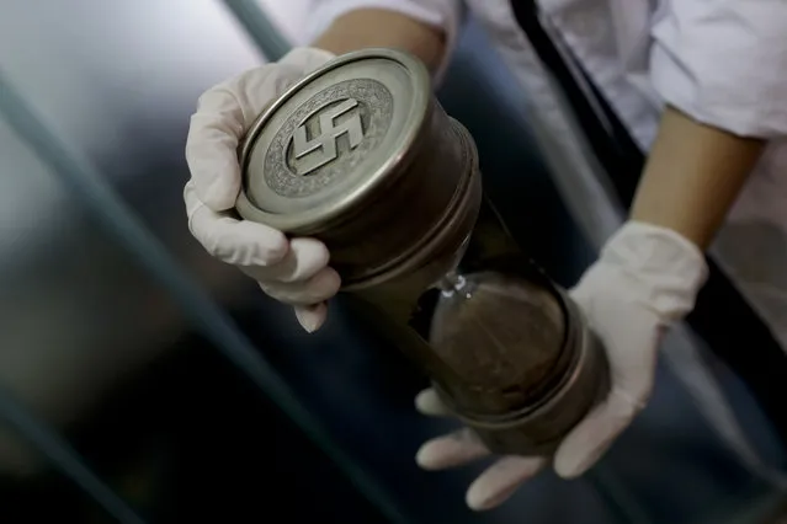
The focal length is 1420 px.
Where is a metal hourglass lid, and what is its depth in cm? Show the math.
Position in the image: (360, 162)
Edges: (242, 167), (473, 158)
Apparent span = sqrt((473 - 242)^2 + (167 - 158)^2) = 231 px
Real span: about 10.9 cm
Distance = focal length * real span / apparent span = 1420 * 10.9 / 231 = 67.0 cm
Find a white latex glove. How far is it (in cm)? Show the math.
Position in the image: (629, 342)
Edges: (469, 504), (691, 244)
Apparent span = sqrt((691 - 469)^2 + (504 - 244)^2) = 342 px
Real span: about 20.4 cm
Distance = focal length * real span / apparent span = 1420 * 20.4 / 342 = 84.7 cm
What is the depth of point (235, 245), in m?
0.667
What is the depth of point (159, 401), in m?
0.972
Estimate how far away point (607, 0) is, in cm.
86.5
